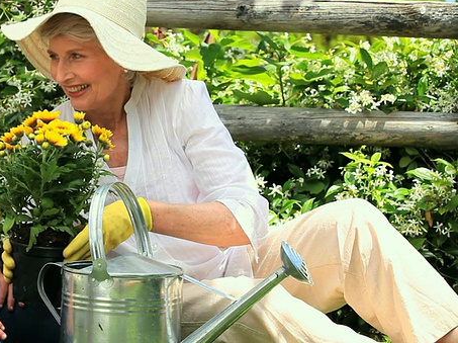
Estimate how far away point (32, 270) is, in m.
2.088
